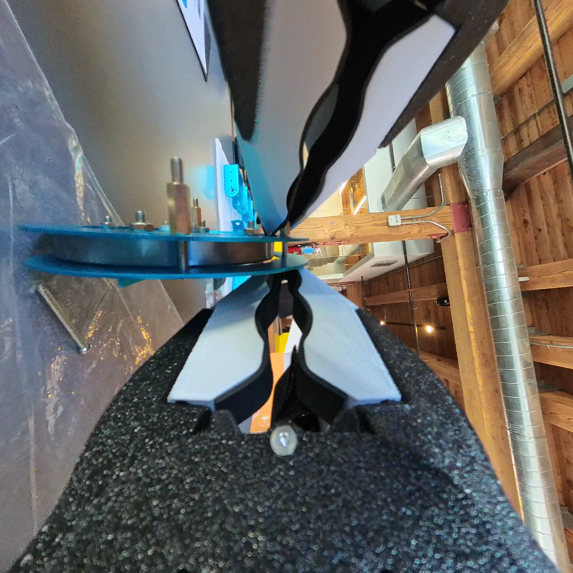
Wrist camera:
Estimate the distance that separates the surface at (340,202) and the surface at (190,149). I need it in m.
Approximately 4.994 m.

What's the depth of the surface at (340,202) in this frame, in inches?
Approximately 192.6 in.

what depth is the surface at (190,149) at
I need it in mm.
Approximately 299 mm.

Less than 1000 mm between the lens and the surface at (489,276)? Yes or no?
No.

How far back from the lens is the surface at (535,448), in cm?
Approximately 205.7 cm.

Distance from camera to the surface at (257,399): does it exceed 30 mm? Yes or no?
Yes.

